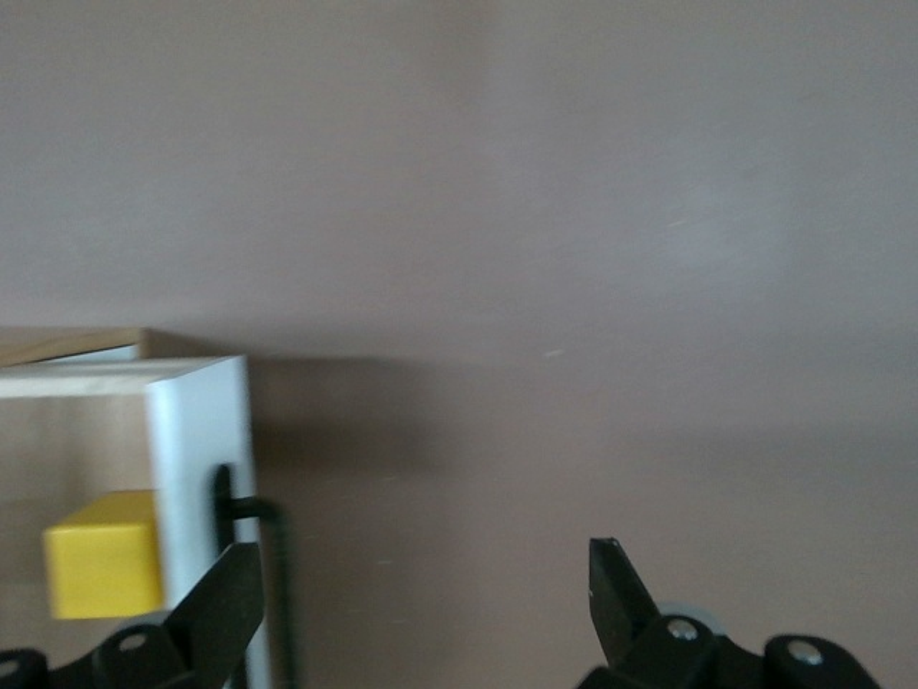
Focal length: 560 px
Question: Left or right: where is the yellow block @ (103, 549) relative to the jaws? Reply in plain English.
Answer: The lateral correction needed for the yellow block @ (103, 549) is to the left.

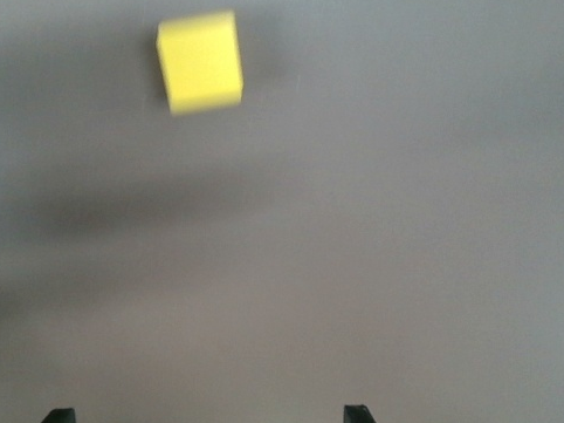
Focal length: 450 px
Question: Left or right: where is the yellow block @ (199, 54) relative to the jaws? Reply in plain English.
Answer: The lateral correction needed for the yellow block @ (199, 54) is to the left.

